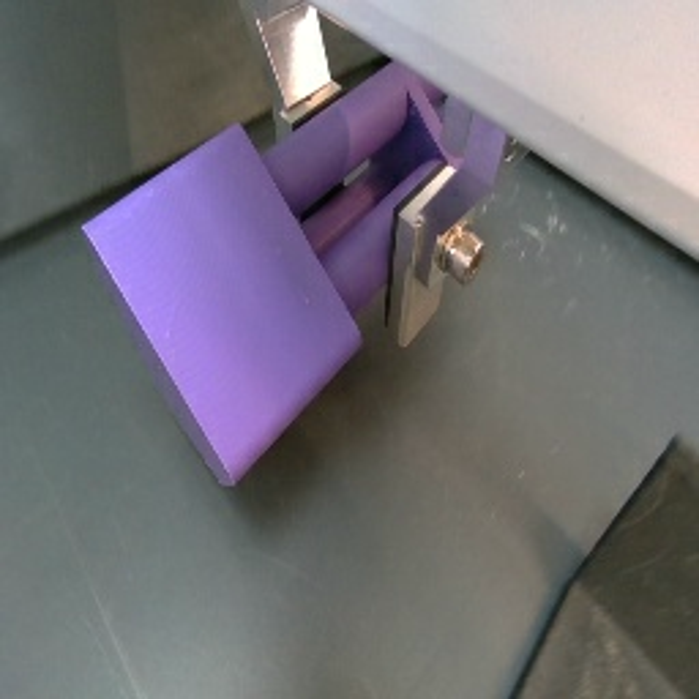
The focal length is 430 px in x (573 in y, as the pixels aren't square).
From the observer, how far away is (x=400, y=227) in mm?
115

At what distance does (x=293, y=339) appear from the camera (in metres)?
0.104

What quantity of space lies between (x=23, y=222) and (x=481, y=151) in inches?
6.93

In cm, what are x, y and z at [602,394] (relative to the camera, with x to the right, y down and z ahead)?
(10.1, 1.3, 16.4)

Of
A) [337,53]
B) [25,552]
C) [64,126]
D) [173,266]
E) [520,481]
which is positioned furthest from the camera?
[337,53]

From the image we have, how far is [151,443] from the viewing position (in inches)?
5.47

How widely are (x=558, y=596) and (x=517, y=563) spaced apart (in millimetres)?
13

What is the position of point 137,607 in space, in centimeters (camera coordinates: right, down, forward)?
(-5.6, 5.3, 11.6)

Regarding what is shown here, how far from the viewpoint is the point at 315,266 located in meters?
0.109

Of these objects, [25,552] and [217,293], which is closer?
[217,293]

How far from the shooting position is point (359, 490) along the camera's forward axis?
5.40 inches

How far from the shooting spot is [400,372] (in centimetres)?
16.1

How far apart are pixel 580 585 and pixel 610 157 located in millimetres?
98

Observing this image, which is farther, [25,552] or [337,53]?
[337,53]

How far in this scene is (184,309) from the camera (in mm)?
96

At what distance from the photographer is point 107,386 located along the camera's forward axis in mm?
148

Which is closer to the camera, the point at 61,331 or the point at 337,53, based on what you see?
the point at 61,331

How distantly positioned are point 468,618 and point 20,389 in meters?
0.156

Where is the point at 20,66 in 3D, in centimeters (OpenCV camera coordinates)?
(-12.7, -8.4, 16.7)

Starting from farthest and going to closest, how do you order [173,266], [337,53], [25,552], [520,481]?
1. [337,53]
2. [520,481]
3. [25,552]
4. [173,266]

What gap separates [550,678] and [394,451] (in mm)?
63

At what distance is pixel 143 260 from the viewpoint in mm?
95

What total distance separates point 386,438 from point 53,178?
15.8cm
